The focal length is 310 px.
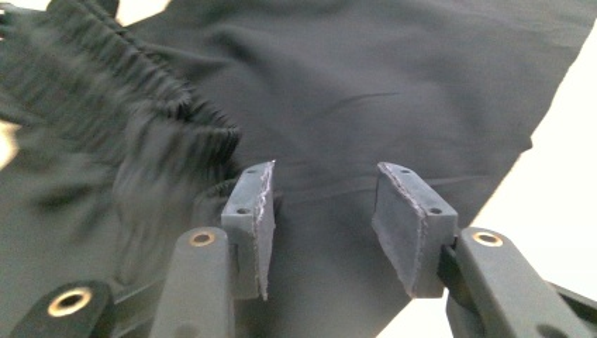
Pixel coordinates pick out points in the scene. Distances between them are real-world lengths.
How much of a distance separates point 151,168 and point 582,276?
185 millimetres

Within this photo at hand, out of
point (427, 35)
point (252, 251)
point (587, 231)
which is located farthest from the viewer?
point (427, 35)

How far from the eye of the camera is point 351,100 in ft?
0.57

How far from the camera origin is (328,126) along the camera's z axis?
17.2 cm

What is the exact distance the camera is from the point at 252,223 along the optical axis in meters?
0.07

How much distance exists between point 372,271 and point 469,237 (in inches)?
2.36

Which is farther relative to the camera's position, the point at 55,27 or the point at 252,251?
the point at 55,27

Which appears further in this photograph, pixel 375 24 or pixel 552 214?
pixel 375 24

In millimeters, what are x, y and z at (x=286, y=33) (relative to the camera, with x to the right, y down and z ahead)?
(-8, -92, 207)

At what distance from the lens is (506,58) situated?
18.3cm

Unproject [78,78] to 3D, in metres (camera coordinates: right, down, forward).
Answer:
(-0.111, -0.046, 0.153)

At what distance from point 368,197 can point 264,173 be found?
0.07 m

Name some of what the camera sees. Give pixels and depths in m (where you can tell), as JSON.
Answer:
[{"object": "cloth", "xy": [393, 85], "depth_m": 0.178}, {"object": "waistband", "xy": [144, 109]}]

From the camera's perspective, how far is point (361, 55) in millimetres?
191

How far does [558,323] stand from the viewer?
46 mm

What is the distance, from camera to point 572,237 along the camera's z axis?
0.14 m

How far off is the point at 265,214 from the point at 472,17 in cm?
20.5

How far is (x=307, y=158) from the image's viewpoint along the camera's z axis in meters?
0.16
